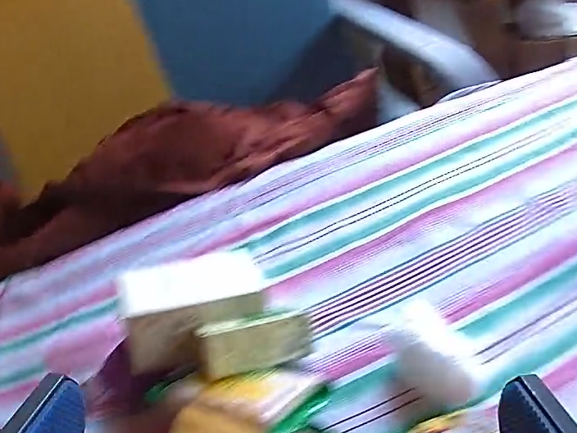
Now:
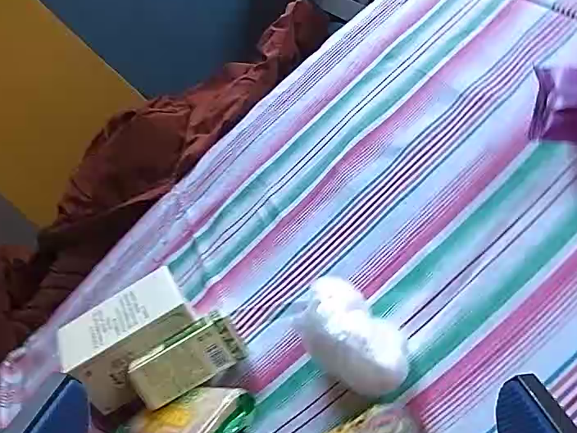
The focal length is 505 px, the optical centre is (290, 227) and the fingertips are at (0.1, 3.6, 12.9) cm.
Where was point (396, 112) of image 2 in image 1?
[471, 195]
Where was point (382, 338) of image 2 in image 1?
[473, 358]
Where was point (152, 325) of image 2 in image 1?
[227, 301]
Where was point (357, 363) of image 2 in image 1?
[448, 374]
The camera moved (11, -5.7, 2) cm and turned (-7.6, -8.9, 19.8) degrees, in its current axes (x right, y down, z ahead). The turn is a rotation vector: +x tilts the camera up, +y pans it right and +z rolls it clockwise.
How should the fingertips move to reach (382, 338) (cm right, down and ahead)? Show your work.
Match in image 1: (473, 358)
Lens distortion: too large to triangulate
Estimated depth ≈ 22.5 cm
Right of the camera ≈ 4.2 cm
Down from the camera ≈ 5.1 cm
Offset = (right, down, depth) - fingertips = (4.2, 5.1, 22.5) - (0.1, 3.6, 12.9) = (4.1, 1.5, 9.6) cm
Between the fingers? no
